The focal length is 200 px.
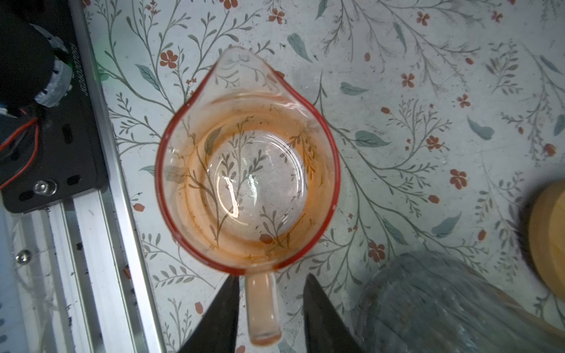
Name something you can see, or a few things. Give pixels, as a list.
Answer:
- pitcher handle (262, 305)

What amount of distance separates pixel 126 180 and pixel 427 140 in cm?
26.0

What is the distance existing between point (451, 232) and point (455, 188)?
3.6 centimetres

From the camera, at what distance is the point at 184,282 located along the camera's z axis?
0.155 metres

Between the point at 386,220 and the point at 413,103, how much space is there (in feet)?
0.335

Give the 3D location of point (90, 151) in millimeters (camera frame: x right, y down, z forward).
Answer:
(-142, -15, 155)

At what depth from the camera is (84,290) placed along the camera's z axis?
15.2 centimetres

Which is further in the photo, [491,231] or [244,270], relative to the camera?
[491,231]

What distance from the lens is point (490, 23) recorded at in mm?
192

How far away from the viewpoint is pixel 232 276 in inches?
3.54

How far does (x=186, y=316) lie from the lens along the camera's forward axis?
0.500 feet

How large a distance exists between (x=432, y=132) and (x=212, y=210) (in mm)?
202

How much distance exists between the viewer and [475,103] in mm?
183

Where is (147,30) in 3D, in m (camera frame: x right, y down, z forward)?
(-0.111, -0.118, 0.176)

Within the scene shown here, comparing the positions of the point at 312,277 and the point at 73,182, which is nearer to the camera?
the point at 312,277

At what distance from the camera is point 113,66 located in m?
0.171

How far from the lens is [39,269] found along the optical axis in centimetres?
15.0

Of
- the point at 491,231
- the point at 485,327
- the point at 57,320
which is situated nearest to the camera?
the point at 485,327
